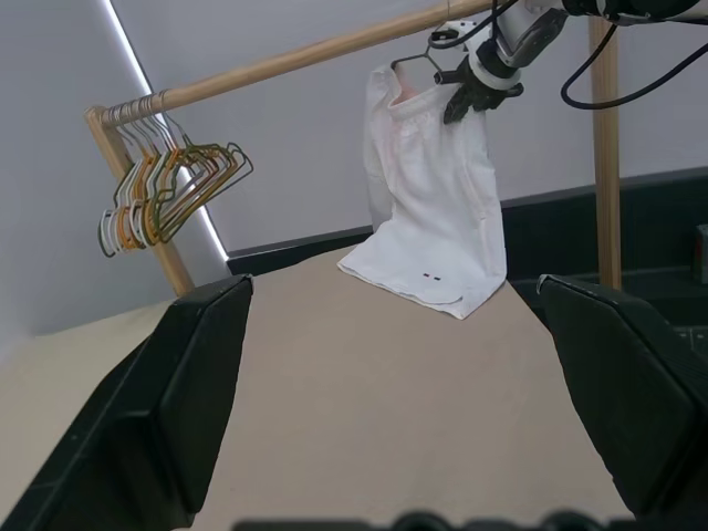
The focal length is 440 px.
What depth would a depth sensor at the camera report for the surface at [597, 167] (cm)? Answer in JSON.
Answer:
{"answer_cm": 70}
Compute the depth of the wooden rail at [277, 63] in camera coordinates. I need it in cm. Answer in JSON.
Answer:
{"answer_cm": 64}
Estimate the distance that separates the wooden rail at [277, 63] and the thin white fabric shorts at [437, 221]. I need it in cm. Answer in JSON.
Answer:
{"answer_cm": 33}
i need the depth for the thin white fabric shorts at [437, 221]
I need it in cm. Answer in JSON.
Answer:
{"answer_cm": 66}
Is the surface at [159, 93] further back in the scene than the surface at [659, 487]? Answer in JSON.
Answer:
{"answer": true}
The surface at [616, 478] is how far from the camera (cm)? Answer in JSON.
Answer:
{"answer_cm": 7}
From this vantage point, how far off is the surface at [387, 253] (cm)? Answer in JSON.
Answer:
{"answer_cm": 66}
